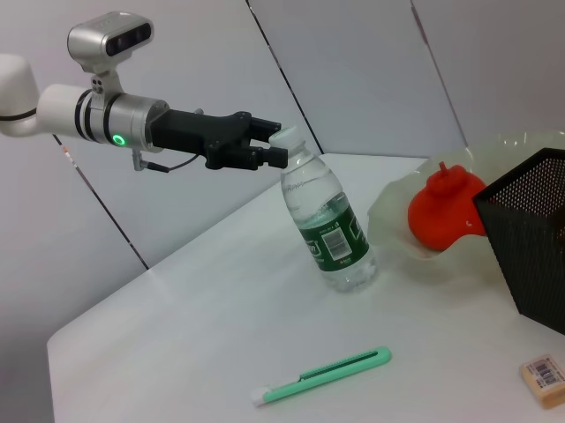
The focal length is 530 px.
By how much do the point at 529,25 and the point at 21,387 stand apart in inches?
35.78

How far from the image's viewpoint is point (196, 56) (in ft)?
3.10

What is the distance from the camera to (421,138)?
773 millimetres

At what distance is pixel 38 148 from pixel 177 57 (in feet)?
0.90

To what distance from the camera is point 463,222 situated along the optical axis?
0.52 metres

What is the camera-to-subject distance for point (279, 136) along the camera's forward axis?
1.683 ft

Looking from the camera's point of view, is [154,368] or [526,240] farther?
[154,368]

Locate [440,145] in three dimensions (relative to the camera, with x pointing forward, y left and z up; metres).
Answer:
(0.747, -0.211, 0.093)

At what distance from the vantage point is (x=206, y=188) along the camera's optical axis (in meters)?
0.99

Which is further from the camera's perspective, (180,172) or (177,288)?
(180,172)

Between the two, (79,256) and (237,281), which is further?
(79,256)

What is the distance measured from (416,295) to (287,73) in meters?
0.61

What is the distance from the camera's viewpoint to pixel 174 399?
0.55 m

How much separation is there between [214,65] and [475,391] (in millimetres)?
747

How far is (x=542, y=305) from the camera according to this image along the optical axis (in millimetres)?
386

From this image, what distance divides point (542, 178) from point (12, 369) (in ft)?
2.81

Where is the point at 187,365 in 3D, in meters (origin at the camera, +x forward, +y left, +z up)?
(0.597, 0.112, -0.170)

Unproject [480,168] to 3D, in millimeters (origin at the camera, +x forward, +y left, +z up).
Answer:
(600, -214, 49)

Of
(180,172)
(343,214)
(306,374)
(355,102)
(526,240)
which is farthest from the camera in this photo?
(180,172)

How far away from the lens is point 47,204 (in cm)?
88.2

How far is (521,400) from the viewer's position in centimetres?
35.4

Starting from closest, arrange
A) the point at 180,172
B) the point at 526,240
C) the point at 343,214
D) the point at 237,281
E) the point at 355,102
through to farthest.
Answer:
1. the point at 526,240
2. the point at 343,214
3. the point at 237,281
4. the point at 355,102
5. the point at 180,172

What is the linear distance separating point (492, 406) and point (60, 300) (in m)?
0.76
